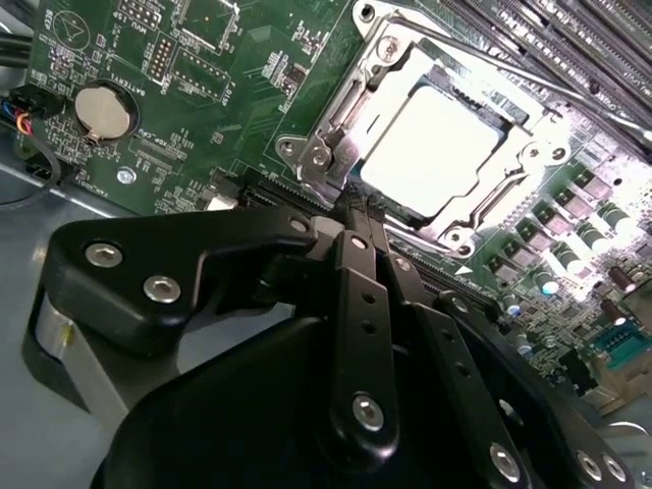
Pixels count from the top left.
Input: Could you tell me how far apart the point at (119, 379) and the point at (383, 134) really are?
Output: 12.0 centimeters
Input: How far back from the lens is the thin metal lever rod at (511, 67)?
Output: 14.3 centimeters
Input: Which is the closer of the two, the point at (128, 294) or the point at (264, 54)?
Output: the point at (128, 294)
